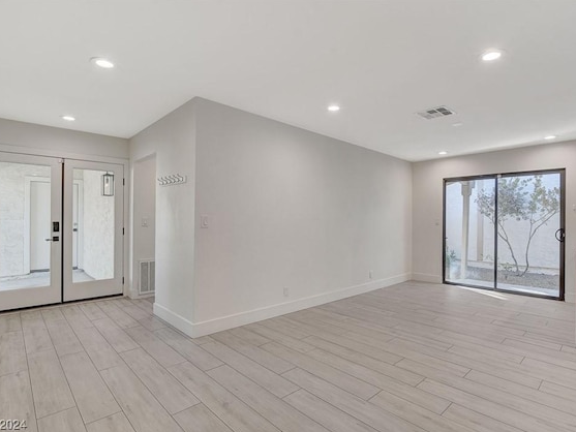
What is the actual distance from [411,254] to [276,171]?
4.40m

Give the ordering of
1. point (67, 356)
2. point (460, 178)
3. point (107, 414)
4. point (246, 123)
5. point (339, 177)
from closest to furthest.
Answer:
point (107, 414), point (67, 356), point (246, 123), point (339, 177), point (460, 178)

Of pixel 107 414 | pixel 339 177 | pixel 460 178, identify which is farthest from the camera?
pixel 460 178

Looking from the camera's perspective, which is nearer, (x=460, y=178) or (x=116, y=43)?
(x=116, y=43)

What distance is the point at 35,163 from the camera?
4674mm

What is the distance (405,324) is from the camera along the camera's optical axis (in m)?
4.03

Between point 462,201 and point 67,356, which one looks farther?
point 462,201

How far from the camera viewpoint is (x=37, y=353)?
3.15m

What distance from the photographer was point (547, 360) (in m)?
2.95

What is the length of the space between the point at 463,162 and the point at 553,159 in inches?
58.1

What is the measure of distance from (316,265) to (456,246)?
11.8 feet

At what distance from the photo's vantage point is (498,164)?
591 centimetres

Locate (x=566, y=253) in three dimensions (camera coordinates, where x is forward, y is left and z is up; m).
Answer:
(5.17, -4.78, -0.65)

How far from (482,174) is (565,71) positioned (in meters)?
3.69

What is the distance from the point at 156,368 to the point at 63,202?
11.3 feet

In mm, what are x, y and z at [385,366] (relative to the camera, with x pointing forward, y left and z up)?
(2847, -905, -1396)

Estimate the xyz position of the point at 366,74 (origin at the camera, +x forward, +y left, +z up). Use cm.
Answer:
(293, -75, 134)

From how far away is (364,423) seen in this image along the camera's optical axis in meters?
2.05

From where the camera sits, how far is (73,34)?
7.86ft

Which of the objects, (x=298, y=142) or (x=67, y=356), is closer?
(x=67, y=356)

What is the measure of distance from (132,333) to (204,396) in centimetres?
177

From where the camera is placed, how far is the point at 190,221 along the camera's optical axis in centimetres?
362

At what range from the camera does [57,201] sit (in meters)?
4.84
